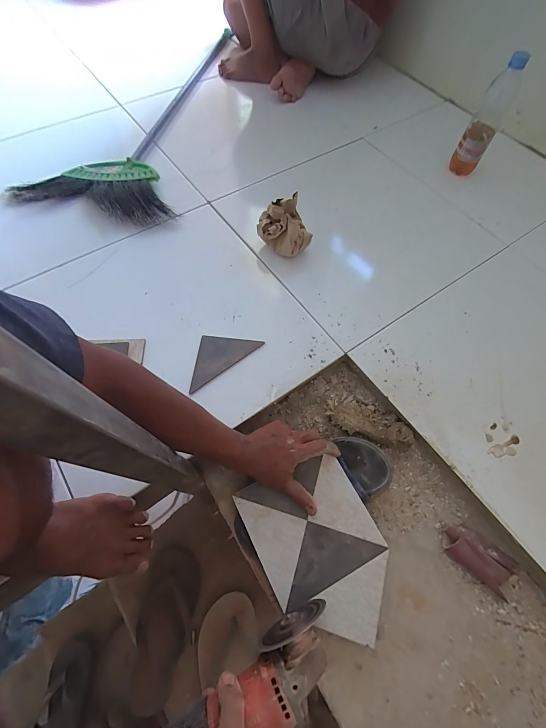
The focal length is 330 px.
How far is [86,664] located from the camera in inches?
28.75

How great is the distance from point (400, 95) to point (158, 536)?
141.0 centimetres

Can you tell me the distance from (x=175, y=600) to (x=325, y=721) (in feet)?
1.059

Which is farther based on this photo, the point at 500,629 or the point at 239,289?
the point at 239,289

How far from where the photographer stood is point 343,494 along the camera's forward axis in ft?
1.690

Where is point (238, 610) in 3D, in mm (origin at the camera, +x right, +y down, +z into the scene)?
(-66, 473, 631)

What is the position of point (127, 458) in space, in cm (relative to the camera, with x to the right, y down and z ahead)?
(-11.7, 7.5, 26.4)

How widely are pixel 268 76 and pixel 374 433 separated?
121.5 centimetres

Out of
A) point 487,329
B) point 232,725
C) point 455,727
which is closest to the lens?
point 232,725

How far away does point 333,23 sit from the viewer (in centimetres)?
94.1

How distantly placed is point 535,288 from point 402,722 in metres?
0.783

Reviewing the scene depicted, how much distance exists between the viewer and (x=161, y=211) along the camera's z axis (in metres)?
0.748

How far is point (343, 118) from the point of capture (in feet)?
3.613

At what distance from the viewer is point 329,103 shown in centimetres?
106.9

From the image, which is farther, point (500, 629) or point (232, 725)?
point (500, 629)

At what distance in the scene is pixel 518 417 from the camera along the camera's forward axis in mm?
567

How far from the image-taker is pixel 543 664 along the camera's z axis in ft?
1.508

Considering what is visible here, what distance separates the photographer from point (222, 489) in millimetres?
553

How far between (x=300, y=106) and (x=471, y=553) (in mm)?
1273

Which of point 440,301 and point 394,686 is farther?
point 440,301

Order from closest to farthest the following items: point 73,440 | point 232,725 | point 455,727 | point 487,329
point 73,440 → point 232,725 → point 455,727 → point 487,329

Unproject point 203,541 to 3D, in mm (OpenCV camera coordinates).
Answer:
(-145, 373, 692)

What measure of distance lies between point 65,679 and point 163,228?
3.322 ft
